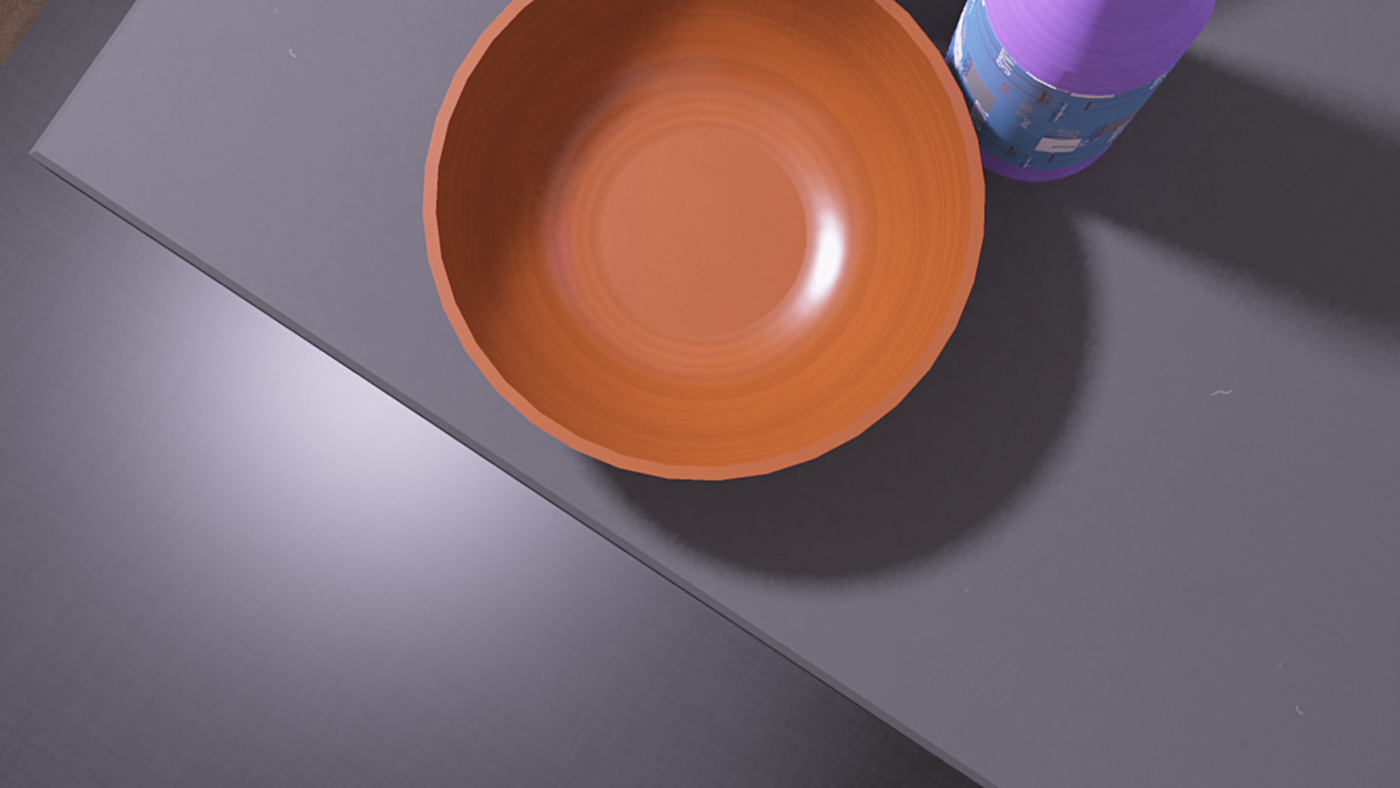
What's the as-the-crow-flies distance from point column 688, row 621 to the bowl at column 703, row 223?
approx 754 mm
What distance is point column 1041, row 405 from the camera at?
Around 585 mm.
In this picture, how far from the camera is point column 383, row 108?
The depth is 593 mm.
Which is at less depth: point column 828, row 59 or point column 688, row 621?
Going with point column 828, row 59.
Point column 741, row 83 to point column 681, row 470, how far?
It comes to 109 mm.
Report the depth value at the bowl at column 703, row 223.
It's 586 mm away.
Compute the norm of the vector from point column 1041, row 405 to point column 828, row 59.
Roughly 102 mm in a straight line.
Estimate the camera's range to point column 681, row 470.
I'd say 536 mm.
